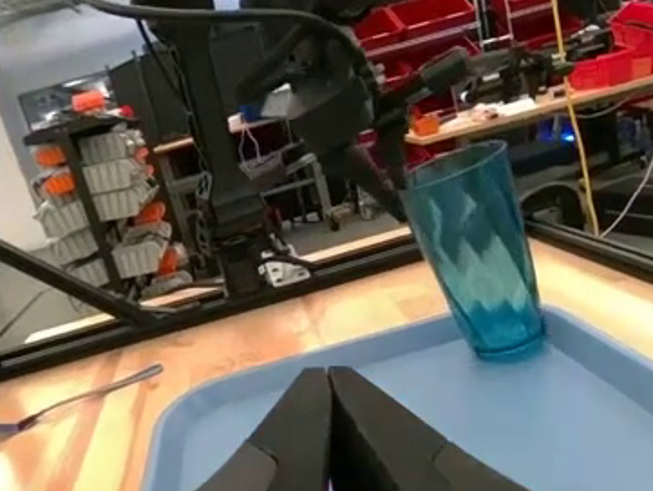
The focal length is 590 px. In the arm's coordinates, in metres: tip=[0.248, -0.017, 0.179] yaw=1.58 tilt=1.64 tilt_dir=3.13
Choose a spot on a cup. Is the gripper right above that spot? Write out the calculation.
Cup: pixel (478, 250)
Spot straight below the gripper: below the image
Error right in the image ≈ 0.128 m
Error up in the image ≈ 0.322 m
Image right, in the arm's axes = (cos(yaw), sin(yaw)) = (cos(1.58), sin(1.58)) = (-0.009, 1.000)
Image up, in the arm's axes = (-sin(yaw), cos(yaw)) = (-1.000, -0.009)
Move = error right * image right + error up * image up = 0.128 * (-0.009, 1.000) + 0.322 * (-1.000, -0.009) = (-0.323, 0.125) m
Target = tip + move = (0.248, -0.017) + (-0.323, 0.125) = (-0.075, 0.108) m
Length of the move = sqrt((-0.323)^2 + 0.125^2) = 0.346 m
Lined up (within 0.02 m)? 0.346 >= 0.02, so no
